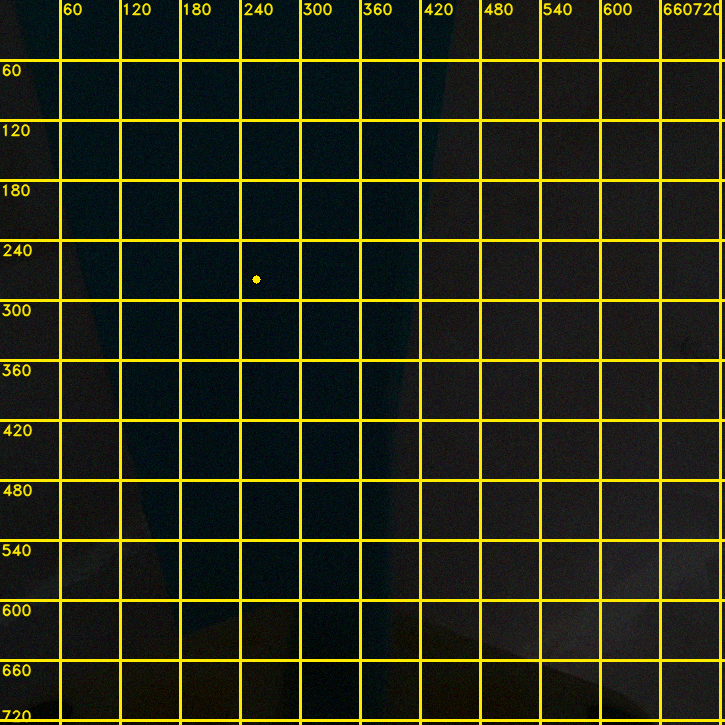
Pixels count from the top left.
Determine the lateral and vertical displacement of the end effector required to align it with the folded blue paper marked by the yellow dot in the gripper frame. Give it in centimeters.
Left by 1.2 cm; up by 4.4 cm.
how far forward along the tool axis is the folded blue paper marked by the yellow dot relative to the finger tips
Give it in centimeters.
Roughly 3.1 cm.
